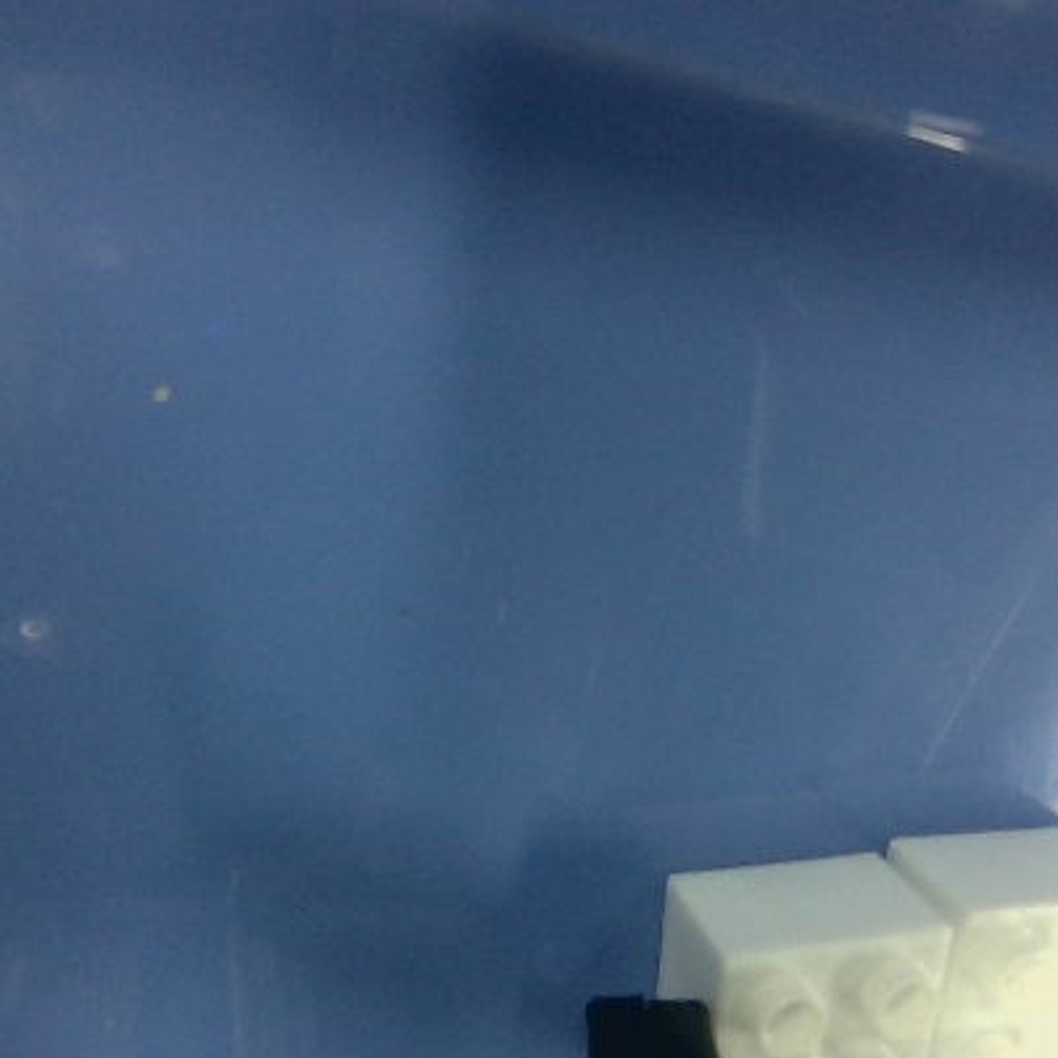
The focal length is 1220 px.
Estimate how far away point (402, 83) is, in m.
0.123
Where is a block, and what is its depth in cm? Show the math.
Location: (816, 961)
Edges: (661, 977), (939, 1005)
Apparent size = √((939 - 661)² + (1005 - 977)²) = 279 px
Physical size ≈ 3.6 cm
Distance from the camera = focal length · physical size / apparent size = 1220 · 3.6 / 279 = 15.7 cm
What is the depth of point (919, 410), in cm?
15.2
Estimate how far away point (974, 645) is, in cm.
16.8
